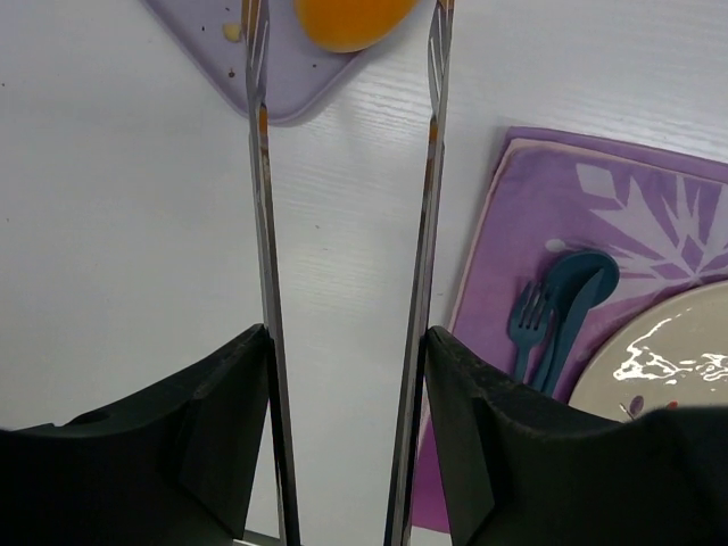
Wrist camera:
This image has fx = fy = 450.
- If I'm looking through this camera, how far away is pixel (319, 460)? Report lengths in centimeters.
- Roughly 33.7 cm from the viewpoint.
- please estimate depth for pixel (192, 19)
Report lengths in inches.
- Looks like 10.1 in.
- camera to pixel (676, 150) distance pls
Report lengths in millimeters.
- The camera is 241 mm from pixel (676, 150).
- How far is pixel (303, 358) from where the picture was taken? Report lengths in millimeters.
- The camera is 314 mm from pixel (303, 358).
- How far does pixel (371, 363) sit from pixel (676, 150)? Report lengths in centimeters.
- Somewhere around 22.0 cm.
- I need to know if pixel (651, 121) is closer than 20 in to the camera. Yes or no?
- Yes.
